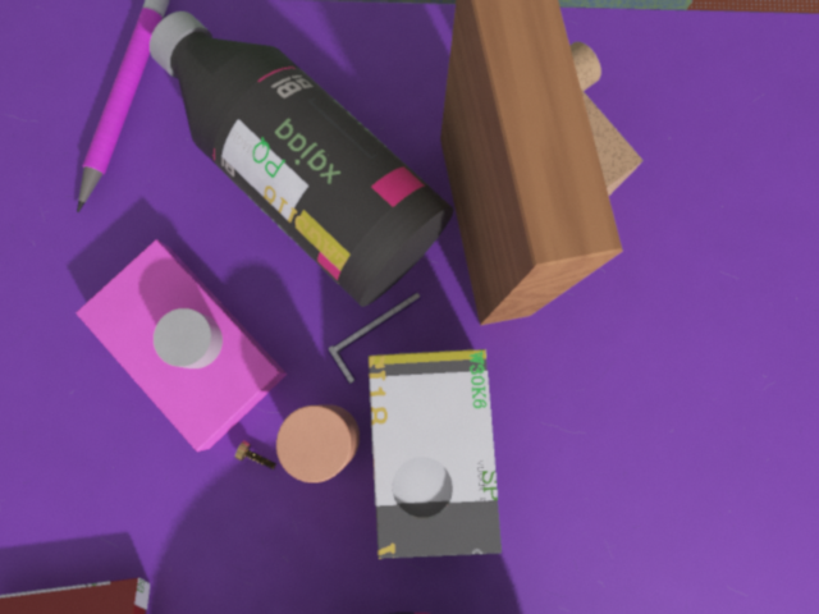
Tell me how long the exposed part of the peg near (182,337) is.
1.8 centimeters
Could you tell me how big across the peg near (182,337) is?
2.8 centimeters
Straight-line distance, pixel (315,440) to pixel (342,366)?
5.6 centimeters
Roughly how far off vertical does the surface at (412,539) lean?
90 deg
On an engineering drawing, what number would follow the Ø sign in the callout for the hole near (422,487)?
2.7 centimeters
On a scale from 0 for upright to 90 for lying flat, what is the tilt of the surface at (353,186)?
87 deg
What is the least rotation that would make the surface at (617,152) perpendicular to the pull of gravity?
0 deg
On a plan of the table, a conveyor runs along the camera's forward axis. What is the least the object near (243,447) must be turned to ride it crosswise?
25 deg
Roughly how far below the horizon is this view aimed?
81 deg
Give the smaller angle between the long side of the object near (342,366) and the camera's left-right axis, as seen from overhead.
34 deg
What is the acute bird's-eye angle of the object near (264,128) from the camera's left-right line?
44 deg
